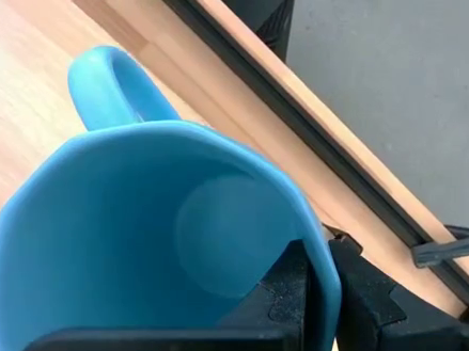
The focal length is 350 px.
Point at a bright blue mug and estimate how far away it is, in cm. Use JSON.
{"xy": [153, 219], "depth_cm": 14.4}
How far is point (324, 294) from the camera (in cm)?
8.1
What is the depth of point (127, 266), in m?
0.133
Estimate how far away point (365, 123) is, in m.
0.911
